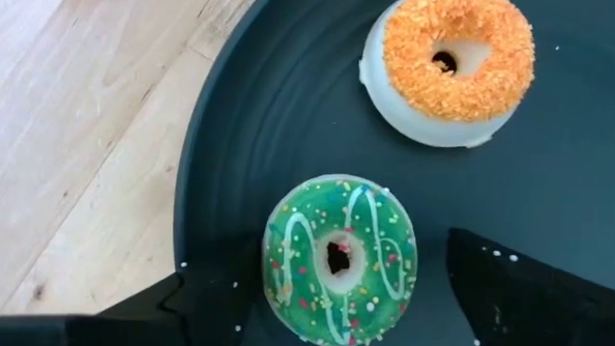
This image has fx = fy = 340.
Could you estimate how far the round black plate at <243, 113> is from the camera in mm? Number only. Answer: 102
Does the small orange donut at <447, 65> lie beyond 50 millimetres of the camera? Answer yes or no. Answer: Yes.
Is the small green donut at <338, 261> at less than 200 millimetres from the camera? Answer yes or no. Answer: Yes.
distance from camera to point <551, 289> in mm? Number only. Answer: 62
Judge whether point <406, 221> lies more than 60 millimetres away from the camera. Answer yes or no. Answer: Yes.
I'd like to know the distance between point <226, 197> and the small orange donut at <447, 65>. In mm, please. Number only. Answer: 77
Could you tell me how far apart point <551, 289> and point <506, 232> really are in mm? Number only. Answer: 48
